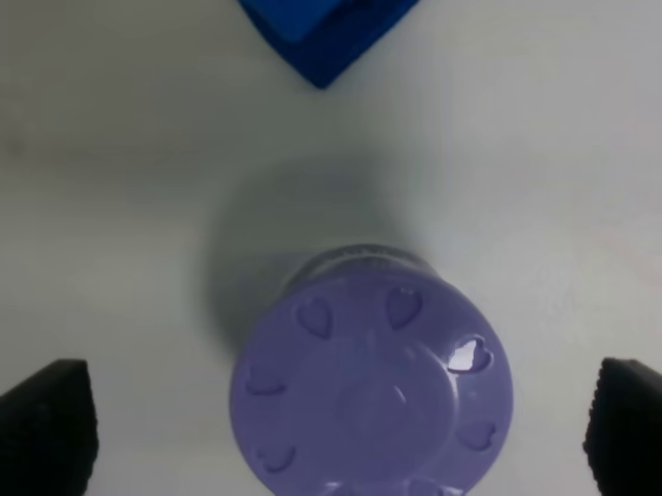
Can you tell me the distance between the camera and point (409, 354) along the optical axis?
0.15m

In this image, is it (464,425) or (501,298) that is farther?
(501,298)

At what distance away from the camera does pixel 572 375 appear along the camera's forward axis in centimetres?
21.6

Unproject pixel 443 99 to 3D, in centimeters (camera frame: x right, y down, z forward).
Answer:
(3.5, -4.7, 20.1)

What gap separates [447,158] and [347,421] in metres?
0.09

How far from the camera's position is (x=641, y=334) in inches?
8.39

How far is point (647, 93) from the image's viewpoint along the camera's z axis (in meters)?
0.20

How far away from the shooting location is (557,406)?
8.57 inches

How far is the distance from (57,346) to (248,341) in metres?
0.09

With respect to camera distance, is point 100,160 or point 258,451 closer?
point 258,451

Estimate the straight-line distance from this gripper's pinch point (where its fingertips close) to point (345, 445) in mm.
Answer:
46

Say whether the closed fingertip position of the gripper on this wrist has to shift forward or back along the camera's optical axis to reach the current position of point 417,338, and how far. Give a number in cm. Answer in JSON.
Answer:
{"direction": "forward", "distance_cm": 3.4}

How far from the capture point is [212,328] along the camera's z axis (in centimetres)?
21.4

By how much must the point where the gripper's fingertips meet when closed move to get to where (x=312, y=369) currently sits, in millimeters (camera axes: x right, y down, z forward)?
(-8, 0, 37)

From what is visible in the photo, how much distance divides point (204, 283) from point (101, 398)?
5.5 cm

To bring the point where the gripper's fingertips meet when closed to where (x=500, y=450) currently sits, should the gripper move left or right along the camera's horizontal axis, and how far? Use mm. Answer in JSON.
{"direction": "right", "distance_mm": 40}

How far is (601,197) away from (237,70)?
4.87 inches

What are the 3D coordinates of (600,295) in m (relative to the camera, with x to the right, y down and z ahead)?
(0.089, 0.015, 0.211)

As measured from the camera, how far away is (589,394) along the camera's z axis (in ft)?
0.71

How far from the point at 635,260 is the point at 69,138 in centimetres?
18.8

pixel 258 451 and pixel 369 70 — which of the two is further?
pixel 369 70

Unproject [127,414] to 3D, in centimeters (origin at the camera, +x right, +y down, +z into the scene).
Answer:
(-7.1, 5.8, 22.0)

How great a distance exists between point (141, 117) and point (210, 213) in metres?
0.04

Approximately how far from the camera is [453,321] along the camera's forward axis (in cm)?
15.4

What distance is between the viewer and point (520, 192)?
0.20 m
